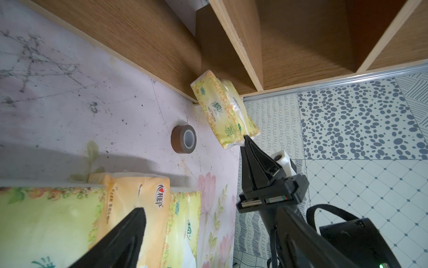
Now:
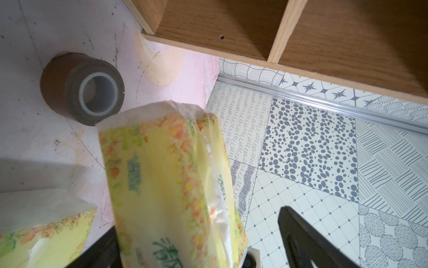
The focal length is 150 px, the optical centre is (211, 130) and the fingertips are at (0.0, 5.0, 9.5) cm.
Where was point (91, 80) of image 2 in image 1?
[186, 133]
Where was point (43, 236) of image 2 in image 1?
[189, 195]
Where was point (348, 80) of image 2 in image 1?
[304, 82]
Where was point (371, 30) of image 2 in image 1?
[307, 52]
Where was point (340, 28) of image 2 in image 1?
[290, 58]
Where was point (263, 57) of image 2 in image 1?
[255, 90]
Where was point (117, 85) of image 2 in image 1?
[193, 133]
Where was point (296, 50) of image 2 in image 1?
[270, 79]
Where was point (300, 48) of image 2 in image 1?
[272, 78]
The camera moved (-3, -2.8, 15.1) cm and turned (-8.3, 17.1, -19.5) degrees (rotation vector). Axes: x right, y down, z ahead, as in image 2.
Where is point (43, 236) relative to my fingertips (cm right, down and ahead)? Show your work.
In image 1: (189, 195)
Lens distortion: small
Without the rotation = (189, 195) rotated by (8.3, -17.1, 19.5) degrees = (124, 157)
Parallax in x = 124 - 43 = 81 px
Pixels from centre = 124 - 211 = -87 px
Depth = (focal length × move right - pixels from centre × move ahead) / parallax = (150 × (-3) - (-87) × 15.1) / 81 = (-450 - (-1313.7)) / 81 = 863.7 / 81 = 10.7 cm
Right of the camera ≈ -12.0 cm
Down from the camera ≈ 7.1 cm
From the fingertips = (right, down, depth) - fingertips = (-12.0, 7.1, 10.7) - (0.0, 5.0, 9.5) = (-12.0, 2.1, 1.2) cm
Would the fingertips close on that exact spot? no
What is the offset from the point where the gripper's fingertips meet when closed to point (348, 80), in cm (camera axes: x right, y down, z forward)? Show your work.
In image 1: (304, 82)
Lens distortion: small
Without the rotation = (304, 82) rotated by (8.3, -17.1, 19.5) degrees = (266, 90)
Parallax in x = 266 - 348 = -82 px
Pixels from centre = 266 - 211 = 55 px
Depth = (focal length × move right - pixels from centre × move ahead) / parallax = (150 × (-3) - 55 × 15.1) / (-82) = (-450 - 830.5) / (-82) = -1280.5 / (-82) = 15.6 cm
Right of the camera ≈ 14.4 cm
Down from the camera ≈ -4.9 cm
From the fingertips = (right, down, depth) - fingertips = (14.4, -4.9, 15.6) - (0.0, 5.0, 9.5) = (14.4, -9.9, 6.1) cm
Would the fingertips close on that exact spot? no
